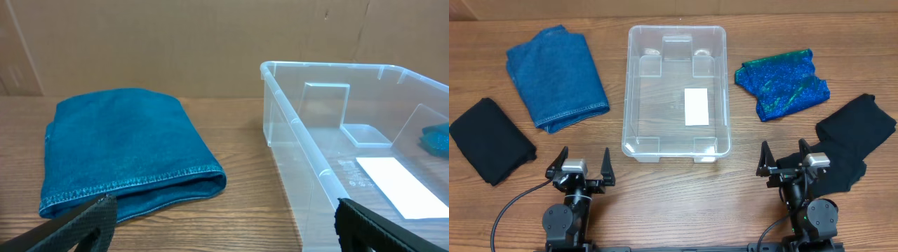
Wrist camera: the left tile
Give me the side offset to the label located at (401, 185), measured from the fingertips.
About 268 mm right, I think.

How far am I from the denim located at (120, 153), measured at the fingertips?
Estimated at 252 mm.

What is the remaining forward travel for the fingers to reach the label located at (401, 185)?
201 mm from the fingertips.

